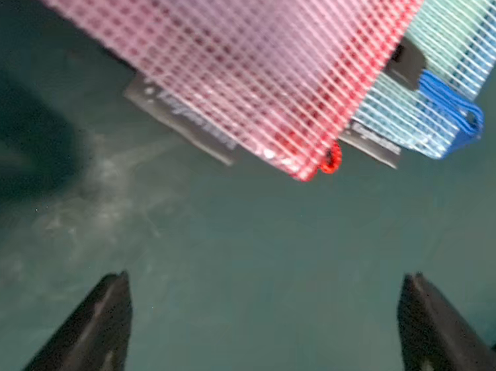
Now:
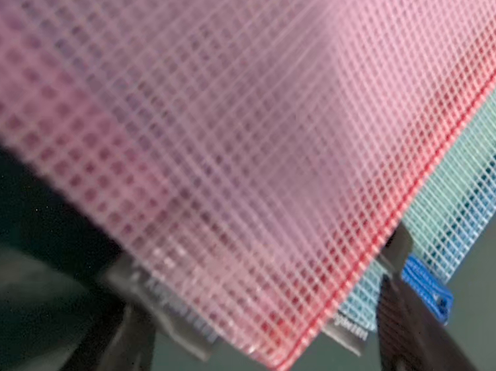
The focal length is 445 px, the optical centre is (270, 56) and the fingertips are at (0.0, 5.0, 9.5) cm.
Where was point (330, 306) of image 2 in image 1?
[339, 121]
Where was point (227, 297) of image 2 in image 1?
[236, 111]
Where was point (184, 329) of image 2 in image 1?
[203, 136]
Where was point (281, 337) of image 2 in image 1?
[295, 146]
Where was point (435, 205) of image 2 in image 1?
[447, 27]
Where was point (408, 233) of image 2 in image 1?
[420, 52]
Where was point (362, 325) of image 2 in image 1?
[391, 139]
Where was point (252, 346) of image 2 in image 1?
[268, 154]
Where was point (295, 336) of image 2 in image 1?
[309, 146]
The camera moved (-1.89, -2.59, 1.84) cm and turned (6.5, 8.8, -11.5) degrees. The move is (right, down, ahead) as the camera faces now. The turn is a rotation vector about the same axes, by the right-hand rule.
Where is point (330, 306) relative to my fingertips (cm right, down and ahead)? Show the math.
In image 1: (339, 121)
Lens distortion: small
With the camera's turn undone = (339, 121) rotated by (-6.5, -8.8, 11.5) degrees = (252, 178)
Disparity in y = 178 - 306 = -128 px
Pixels from centre = 178 - 56 = 122 px
Depth = (focal length * move down - pixels from centre * move ahead) / disparity = (445 * (-2.59) - 122 * 1.84) / (-128) = (-1152.55 - 224.48) / (-128) = -1377.03 / (-128) = 10.8 cm
Right of the camera ≈ 1.5 cm
Down from the camera ≈ 5.8 cm
From the fingertips = (right, down, depth) - fingertips = (1.5, 5.8, 10.8) - (0.0, 5.0, 9.5) = (1.5, 0.8, 1.3) cm
Would closing now pinch that exact spot? maybe
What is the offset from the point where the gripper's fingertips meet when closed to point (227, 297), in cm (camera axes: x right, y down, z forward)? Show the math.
In image 1: (236, 111)
Lens distortion: small
With the camera's turn undone = (236, 111) rotated by (-6.5, -8.8, 11.5) degrees = (149, 150)
Disparity in y = 150 - 297 = -147 px
Pixels from centre = 150 - 56 = 94 px
Depth = (focal length * move down - pixels from centre * move ahead) / disparity = (445 * (-2.59) - 94 * 1.84) / (-147) = (-1152.55 - 172.96) / (-147) = -1325.51 / (-147) = 9.0 cm
Right of the camera ≈ -0.9 cm
Down from the camera ≈ 4.6 cm
From the fingertips = (right, down, depth) - fingertips = (-0.9, 4.6, 9.0) - (0.0, 5.0, 9.5) = (-0.9, -0.4, -0.5) cm
Would closing now pinch that exact spot? yes
